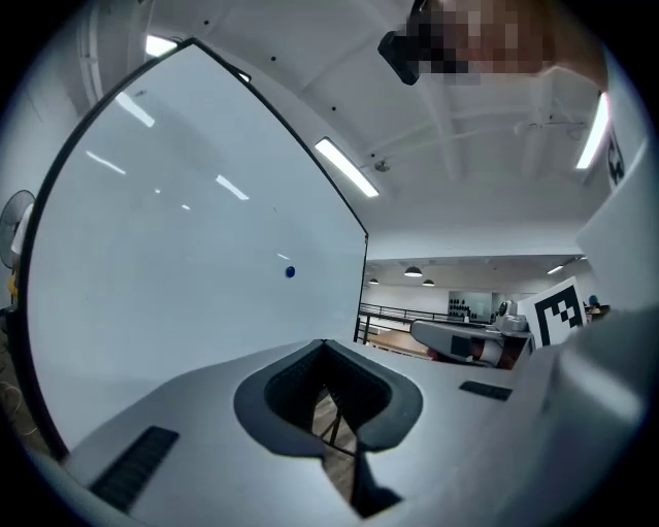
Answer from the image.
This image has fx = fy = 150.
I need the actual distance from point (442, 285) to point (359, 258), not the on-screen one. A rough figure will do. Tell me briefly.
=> roughly 275 inches
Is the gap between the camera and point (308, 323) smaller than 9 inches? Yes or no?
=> no
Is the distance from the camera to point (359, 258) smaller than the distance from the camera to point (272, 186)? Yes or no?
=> no
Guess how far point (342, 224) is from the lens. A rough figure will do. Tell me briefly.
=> Close to 28 inches.
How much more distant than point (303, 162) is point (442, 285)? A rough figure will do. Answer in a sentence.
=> I'd say 215 inches.
